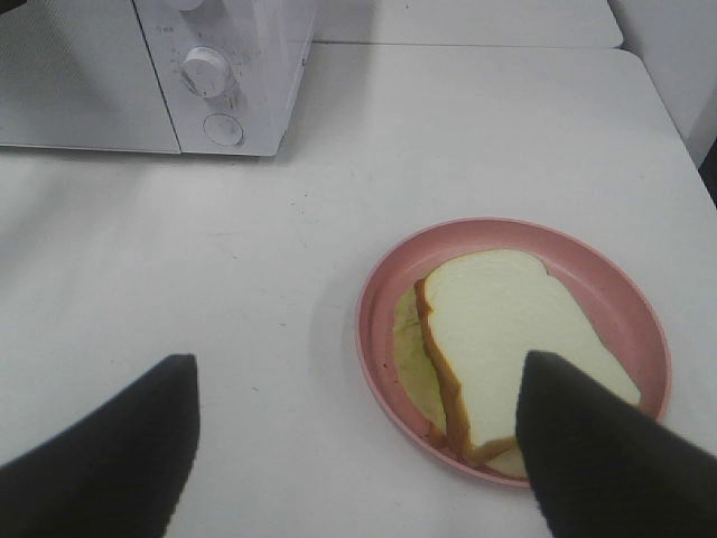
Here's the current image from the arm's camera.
The round pink plate at pixel (385,290) and the sandwich at pixel (504,325) sit about 10 centimeters from each other.
The sandwich at pixel (504,325) lies at roughly 36 centimeters from the camera.
The vector from the surface at (235,49) to the surface at (337,389) has a length of 28 centimeters.
In this image, the depth of the surface at (96,295) is roughly 45 centimeters.
Of the surface at (73,65) and the surface at (337,389), the camera is farther from the surface at (73,65).
The round pink plate at pixel (385,290) is at a depth of 42 centimeters.
Comparing how far the surface at (682,111) and the surface at (512,27) are from the camera, the nearer is the surface at (682,111).
